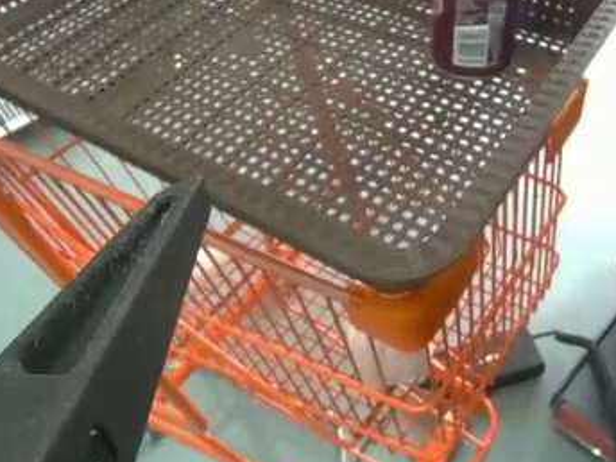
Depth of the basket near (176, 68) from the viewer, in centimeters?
51 cm.
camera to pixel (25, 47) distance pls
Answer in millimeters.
557 mm.
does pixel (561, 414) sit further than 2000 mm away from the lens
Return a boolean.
False
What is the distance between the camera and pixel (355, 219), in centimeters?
38 cm.
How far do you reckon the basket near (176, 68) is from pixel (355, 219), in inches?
9 in.
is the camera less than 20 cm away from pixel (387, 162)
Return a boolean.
False
